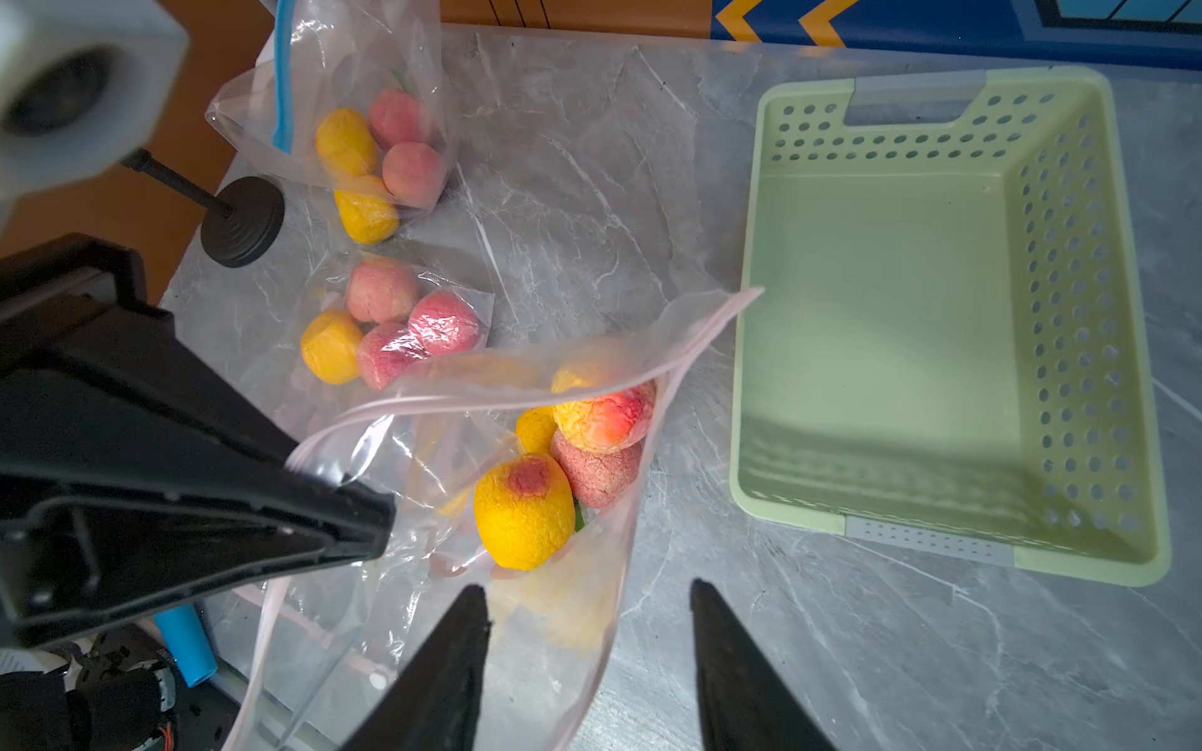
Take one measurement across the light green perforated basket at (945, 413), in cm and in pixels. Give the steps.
True size ≈ 29.5 cm
Edge pixels: (925, 75), (952, 554)
Apparent size = √((952 - 925)² + (554 - 75)²) = 480 px
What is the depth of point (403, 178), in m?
0.432
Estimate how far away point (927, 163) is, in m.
0.348
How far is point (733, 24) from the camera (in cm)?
45.0
